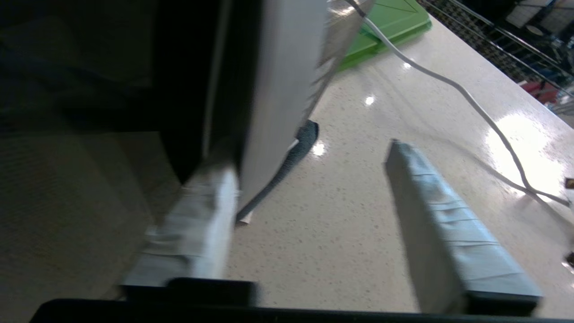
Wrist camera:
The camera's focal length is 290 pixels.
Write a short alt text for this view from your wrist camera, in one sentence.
Two taped gripper fingers reach over a pale speckled countertop beside a white appliance with a dark interior.
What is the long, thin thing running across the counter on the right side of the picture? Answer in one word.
Cable
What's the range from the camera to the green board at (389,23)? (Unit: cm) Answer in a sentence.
From the viewpoint of this photo, the green board at (389,23) is 47.5 cm away.
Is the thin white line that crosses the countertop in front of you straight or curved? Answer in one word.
Curved
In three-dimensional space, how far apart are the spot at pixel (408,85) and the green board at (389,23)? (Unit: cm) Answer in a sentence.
The distance from the spot at pixel (408,85) to the green board at (389,23) is 11.2 cm.
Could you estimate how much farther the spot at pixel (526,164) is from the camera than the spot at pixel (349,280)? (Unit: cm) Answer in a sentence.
Behind the spot at pixel (349,280), at a greater camera distance, sits the spot at pixel (526,164), by 15.8 cm.
